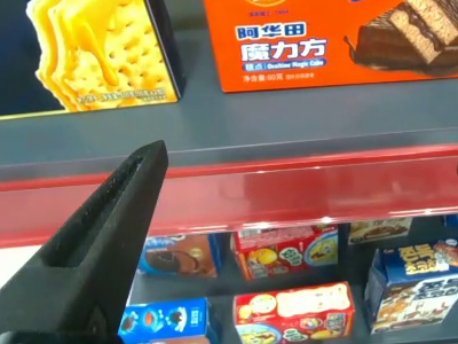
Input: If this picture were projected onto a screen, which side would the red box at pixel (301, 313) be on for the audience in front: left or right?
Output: right
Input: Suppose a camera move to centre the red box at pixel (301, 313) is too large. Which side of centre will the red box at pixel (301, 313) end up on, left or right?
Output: left
